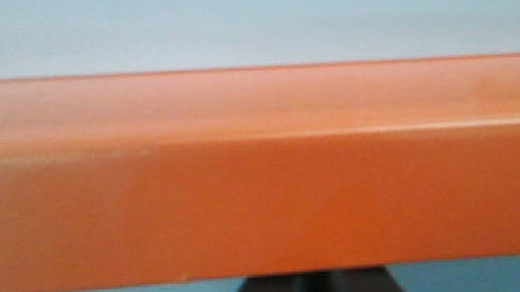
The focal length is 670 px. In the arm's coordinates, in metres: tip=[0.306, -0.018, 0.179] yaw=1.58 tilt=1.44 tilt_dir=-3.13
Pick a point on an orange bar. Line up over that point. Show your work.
Orange bar: at (98, 182)
Spot straight below the gripper: (311, 252)
Gap right in the image ≈ -0.028 m
Gap up in the image ≈ -0.019 m, ignoring height (the point only appears above the landing spot because of the viewpoint)
Image right, in the arm's axes = (cos(yaw), sin(yaw)) = (cos(1.58), sin(1.58)) = (-0.009, 1.000)
Image up, in the arm's axes = (-sin(yaw), cos(yaw)) = (-1.000, -0.009)
Move = gap right * image right + gap up * image up = -0.028 * (-0.009, 1.000) + (-0.019) * (-1.000, -0.009) = (0.019, -0.028) m
Target = tip + move = (0.306, -0.018) + (0.019, -0.028) = (0.325, -0.046) m
Distance to move = sqrt(0.019^2 + (-0.028)^2) = 0.034 m
Lined up before the move (within 0.02 m)? 0.034 >= 0.02, so no
